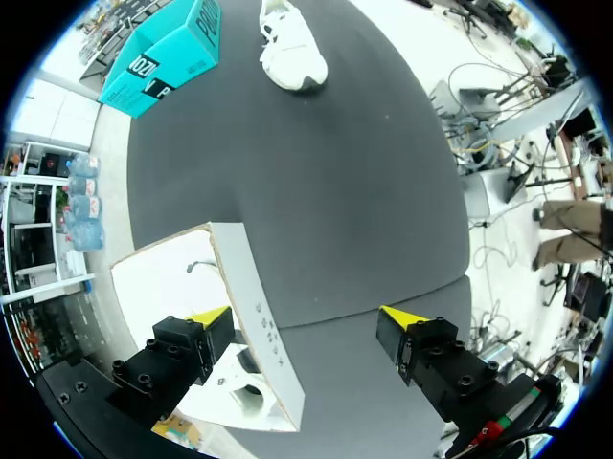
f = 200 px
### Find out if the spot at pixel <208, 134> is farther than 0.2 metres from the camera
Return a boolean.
True

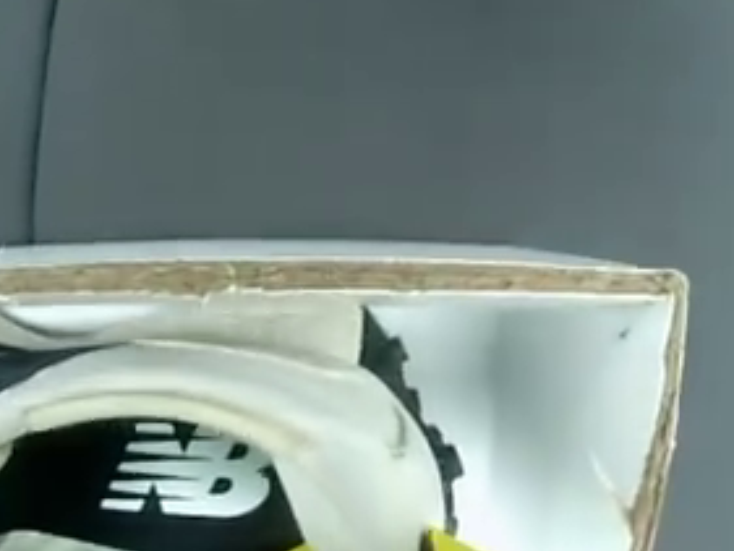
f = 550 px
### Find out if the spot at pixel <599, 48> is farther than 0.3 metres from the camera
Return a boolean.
False

